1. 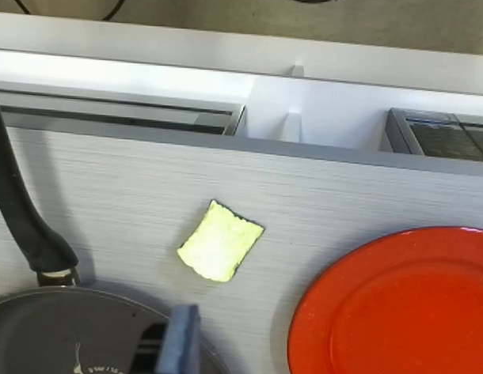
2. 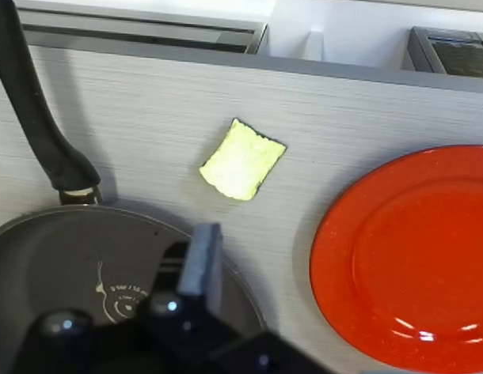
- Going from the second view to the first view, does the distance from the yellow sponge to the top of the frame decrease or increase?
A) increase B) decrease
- A
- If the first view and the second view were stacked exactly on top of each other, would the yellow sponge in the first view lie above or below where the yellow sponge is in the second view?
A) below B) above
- A
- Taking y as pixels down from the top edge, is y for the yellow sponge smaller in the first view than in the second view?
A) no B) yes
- A
